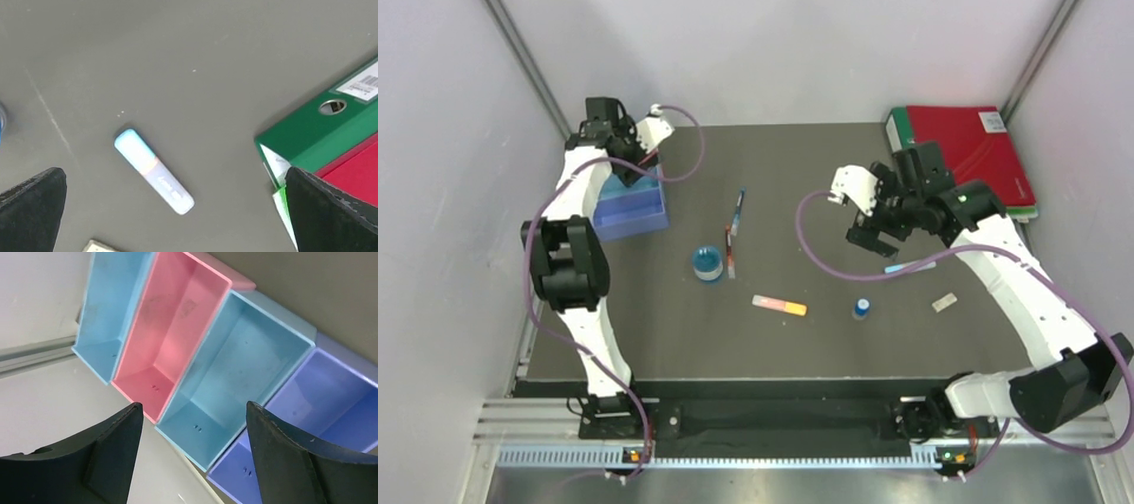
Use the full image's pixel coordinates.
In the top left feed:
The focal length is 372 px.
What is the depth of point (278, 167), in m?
0.44
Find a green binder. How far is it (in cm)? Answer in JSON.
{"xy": [373, 100], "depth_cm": 39.2}
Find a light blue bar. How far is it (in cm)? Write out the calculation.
Pixel: (153, 172)
Edges: (145, 179), (163, 164)
Size in the image = √((163 - 145)² + (179 - 164)²) = 23 px
Actual size ≈ 2.4 cm
Distance = focal length × actual size / size in the image = 372 × 2.4 / 23 = 38.8 cm
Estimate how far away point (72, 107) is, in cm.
34.3
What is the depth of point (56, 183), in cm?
13.7
